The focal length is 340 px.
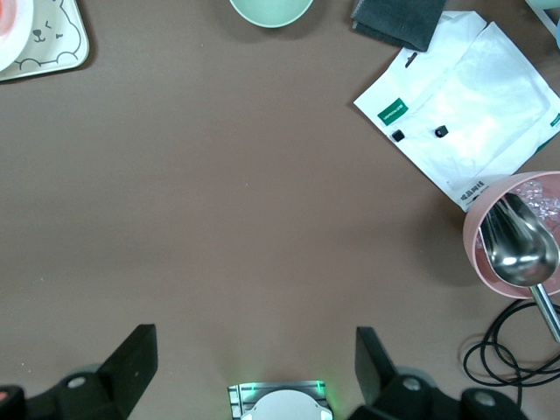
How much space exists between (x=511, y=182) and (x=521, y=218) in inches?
3.05

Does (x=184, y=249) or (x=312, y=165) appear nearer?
(x=312, y=165)

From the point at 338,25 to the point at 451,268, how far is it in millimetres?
439

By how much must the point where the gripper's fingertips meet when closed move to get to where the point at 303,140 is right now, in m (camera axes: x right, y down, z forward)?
(0.043, -0.170, 0.360)

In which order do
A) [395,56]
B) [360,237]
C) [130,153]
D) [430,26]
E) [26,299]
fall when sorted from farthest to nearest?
1. [26,299]
2. [360,237]
3. [130,153]
4. [395,56]
5. [430,26]

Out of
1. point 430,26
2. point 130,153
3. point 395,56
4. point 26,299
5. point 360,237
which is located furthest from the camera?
point 26,299

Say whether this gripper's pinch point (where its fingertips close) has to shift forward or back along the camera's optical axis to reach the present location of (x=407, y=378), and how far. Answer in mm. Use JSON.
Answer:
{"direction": "back", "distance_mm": 57}

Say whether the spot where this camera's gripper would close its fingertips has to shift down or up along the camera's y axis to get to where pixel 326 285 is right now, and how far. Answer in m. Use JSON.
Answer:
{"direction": "down", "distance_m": 0.072}

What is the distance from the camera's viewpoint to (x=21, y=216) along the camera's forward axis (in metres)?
0.562

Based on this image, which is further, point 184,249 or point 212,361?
point 212,361

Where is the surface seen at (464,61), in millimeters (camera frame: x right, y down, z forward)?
(262, -215, 482)

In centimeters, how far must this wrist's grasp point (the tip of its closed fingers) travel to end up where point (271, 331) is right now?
49.8

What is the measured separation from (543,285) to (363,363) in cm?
54.8

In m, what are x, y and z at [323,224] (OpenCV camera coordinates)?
(0.069, 0.022, 0.567)

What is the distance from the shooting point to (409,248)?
22.89 inches

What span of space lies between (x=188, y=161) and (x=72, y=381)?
1.498 ft

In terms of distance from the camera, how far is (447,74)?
0.487m

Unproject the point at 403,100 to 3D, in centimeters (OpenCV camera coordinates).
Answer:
(17.8, -16.3, 49.2)

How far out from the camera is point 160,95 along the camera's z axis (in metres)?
0.503

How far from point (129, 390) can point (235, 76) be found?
1.497 feet

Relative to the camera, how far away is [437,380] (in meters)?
0.672

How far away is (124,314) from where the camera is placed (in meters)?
0.622

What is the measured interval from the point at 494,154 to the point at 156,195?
1.773 ft

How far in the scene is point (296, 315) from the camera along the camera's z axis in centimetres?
62.3

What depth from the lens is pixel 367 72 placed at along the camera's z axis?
1.618ft

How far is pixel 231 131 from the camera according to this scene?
0.520 meters

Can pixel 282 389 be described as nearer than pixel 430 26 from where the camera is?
No
